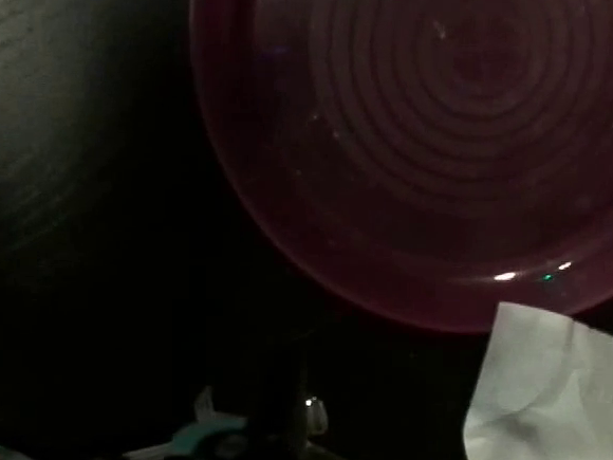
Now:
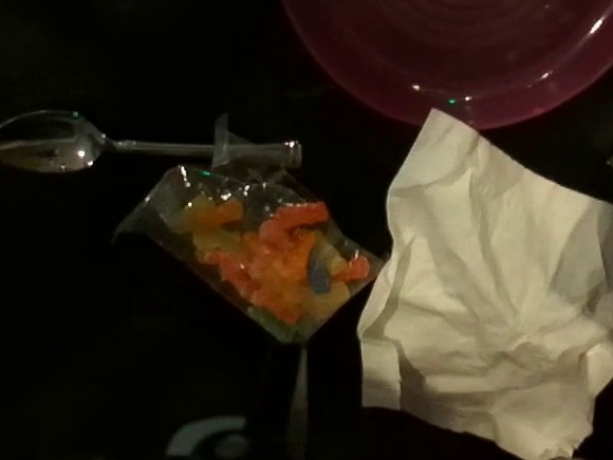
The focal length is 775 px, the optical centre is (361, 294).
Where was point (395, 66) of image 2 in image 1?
[430, 260]
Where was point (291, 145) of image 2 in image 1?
[308, 404]
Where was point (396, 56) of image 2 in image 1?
[426, 246]
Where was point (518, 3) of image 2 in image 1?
[575, 132]
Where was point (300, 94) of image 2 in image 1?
[305, 333]
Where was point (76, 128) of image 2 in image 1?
out of view
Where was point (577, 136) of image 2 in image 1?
out of view
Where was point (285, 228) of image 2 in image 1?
out of view
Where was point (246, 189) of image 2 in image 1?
out of view
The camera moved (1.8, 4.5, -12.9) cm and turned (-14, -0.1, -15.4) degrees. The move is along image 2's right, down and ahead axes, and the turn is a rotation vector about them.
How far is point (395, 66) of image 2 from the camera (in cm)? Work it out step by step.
Same point in image 1: (430, 260)
Lens distortion: small
Without the rotation = (430, 260) rotated by (14, 0.1, 15.4) degrees = (467, 88)
Shift in x = 467 - 395 = 72 px
Pixels from centre = 467 - 361 = 106 px
Depth = (focal length × move right - pixels from centre × move ahead) / shift = (775 × 1.8 - 106 × (-12.9)) / 72 = (1395 - (-1367.4)) / 72 = 2762.4 / 72 = 38.4 cm
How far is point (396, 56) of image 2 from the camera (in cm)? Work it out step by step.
Same point in image 1: (426, 246)
Lens distortion: small
Without the rotation = (426, 246) rotated by (14, 0.1, 15.4) degrees = (467, 72)
Shift in x = 467 - 396 = 71 px
Pixels from centre = 467 - 361 = 106 px
Depth = (focal length × move right - pixels from centre × move ahead) / shift = (775 × 1.8 - 106 × (-12.9)) / 71 = (1395 - (-1367.4)) / 71 = 2762.4 / 71 = 38.9 cm
